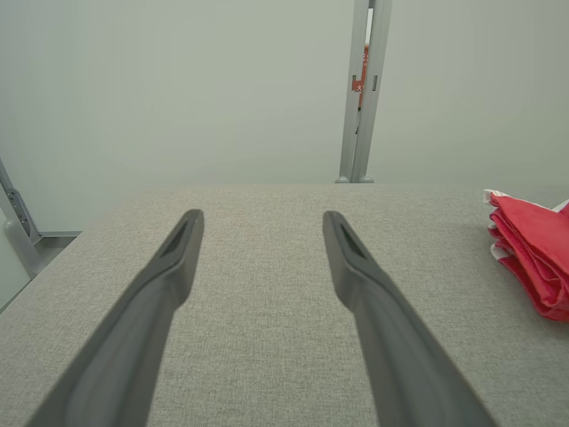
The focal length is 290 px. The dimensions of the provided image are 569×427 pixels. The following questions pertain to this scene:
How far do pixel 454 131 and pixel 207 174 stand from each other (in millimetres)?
650

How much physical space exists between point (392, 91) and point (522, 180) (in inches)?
17.65

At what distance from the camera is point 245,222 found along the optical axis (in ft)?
1.23

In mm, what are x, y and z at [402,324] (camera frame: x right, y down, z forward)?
(26, 25, 67)

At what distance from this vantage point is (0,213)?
58.2 centimetres

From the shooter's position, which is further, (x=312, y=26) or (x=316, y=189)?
(x=312, y=26)

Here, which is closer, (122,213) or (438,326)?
(438,326)

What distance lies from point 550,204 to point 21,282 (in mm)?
1053

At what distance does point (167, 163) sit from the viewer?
76.6 cm

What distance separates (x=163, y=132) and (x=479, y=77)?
0.78 m

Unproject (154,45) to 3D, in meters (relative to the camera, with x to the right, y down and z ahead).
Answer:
(-0.296, -0.387, 0.621)

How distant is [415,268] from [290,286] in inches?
5.00

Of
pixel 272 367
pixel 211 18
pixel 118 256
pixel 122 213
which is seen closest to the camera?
pixel 272 367

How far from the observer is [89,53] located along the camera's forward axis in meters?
0.61

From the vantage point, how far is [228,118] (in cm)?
71.6

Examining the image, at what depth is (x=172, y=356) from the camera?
0.22 metres

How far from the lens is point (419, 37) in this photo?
2.119ft

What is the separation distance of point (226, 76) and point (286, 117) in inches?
6.95

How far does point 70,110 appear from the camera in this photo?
67.5 centimetres

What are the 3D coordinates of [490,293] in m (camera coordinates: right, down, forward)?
(0.184, 0.072, 0.275)

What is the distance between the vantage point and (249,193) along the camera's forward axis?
45.4 centimetres

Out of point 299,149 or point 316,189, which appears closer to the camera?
point 316,189

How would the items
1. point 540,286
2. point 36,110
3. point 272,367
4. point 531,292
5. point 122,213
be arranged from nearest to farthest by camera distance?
point 272,367 → point 540,286 → point 531,292 → point 122,213 → point 36,110
